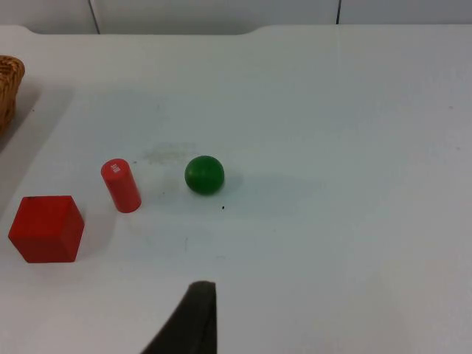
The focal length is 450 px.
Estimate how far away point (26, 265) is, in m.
0.46
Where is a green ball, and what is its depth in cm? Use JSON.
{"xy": [203, 171], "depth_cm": 48.6}
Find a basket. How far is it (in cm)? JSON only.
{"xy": [12, 68], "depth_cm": 57.3}
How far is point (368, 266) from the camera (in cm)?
44.2
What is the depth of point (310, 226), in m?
0.47
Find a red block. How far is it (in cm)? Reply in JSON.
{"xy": [46, 228], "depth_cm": 42.5}
